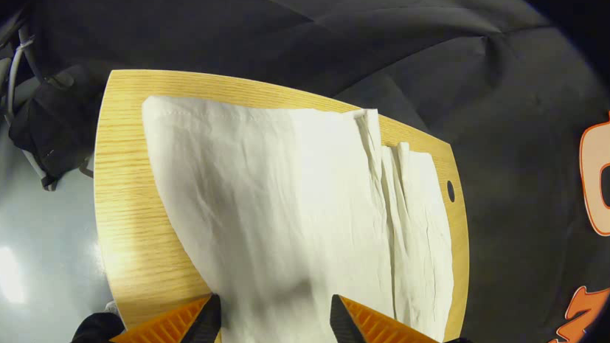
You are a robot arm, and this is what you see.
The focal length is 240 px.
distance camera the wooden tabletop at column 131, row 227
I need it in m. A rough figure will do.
0.11
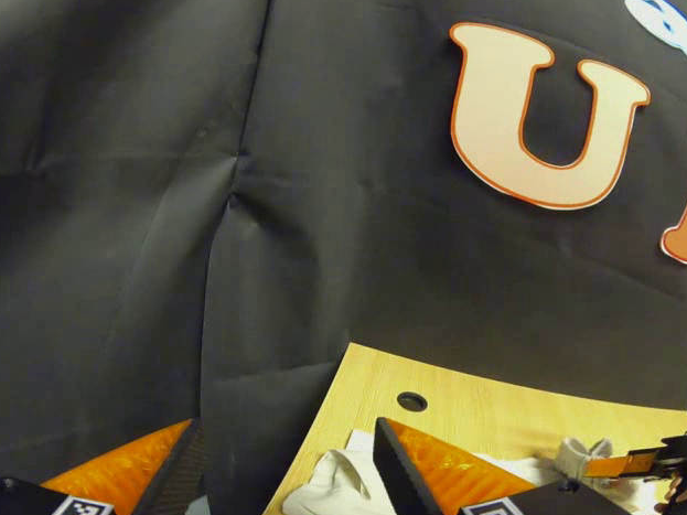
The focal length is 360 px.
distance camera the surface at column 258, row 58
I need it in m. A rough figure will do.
0.43
